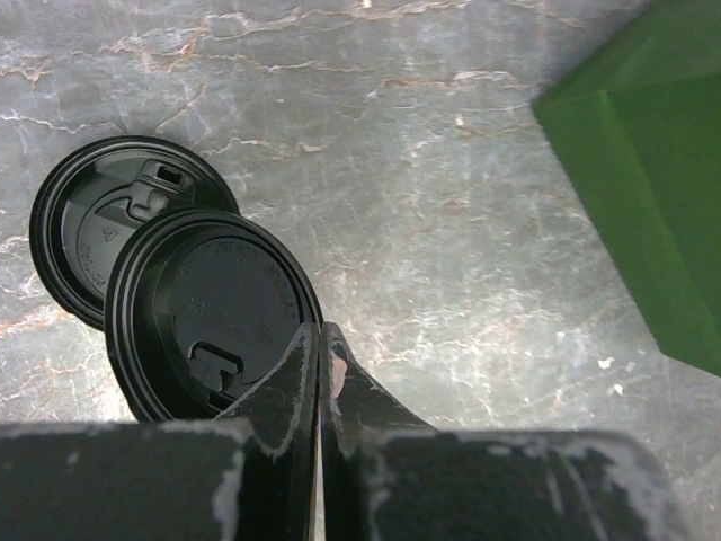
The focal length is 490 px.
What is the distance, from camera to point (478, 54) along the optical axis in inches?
10.77

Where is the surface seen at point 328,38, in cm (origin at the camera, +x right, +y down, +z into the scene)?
(-1.7, -11.8, 24.6)

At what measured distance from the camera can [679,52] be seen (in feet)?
0.71

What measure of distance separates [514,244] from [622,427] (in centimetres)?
17.2

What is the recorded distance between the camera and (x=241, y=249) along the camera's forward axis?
170 millimetres

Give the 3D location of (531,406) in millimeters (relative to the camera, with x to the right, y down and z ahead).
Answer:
(113, 91, 332)

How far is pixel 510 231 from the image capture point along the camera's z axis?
0.990 feet

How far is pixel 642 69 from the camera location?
22.8 centimetres

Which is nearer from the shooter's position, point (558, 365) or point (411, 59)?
point (411, 59)

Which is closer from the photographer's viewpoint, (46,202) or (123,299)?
(123,299)

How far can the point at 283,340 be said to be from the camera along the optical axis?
0.17 metres

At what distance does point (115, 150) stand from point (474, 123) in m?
0.19

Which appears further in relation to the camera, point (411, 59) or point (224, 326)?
point (411, 59)

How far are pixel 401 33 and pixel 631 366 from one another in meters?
0.27

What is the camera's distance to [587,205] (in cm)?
31.1

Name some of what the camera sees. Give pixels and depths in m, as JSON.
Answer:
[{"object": "black lid", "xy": [213, 306], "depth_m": 0.170}]

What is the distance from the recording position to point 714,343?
304 mm
